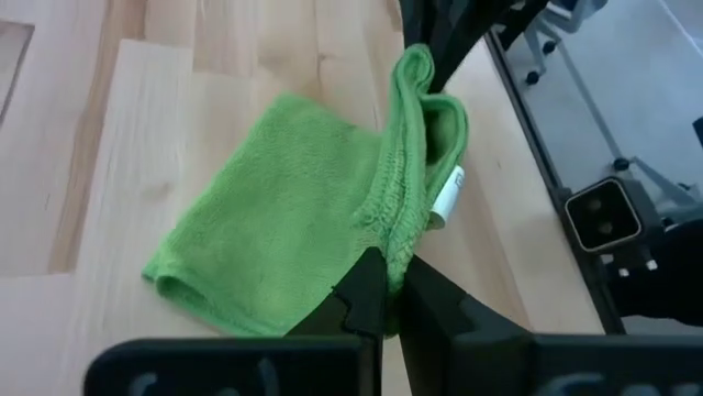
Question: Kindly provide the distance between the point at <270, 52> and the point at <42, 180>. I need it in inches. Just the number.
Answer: 6.4

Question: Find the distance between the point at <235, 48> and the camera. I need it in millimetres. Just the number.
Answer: 254

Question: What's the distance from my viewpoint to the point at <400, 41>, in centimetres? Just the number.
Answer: 32.0

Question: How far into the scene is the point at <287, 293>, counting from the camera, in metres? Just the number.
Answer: 0.188

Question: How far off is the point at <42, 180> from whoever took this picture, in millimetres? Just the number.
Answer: 176

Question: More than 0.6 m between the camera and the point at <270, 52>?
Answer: No

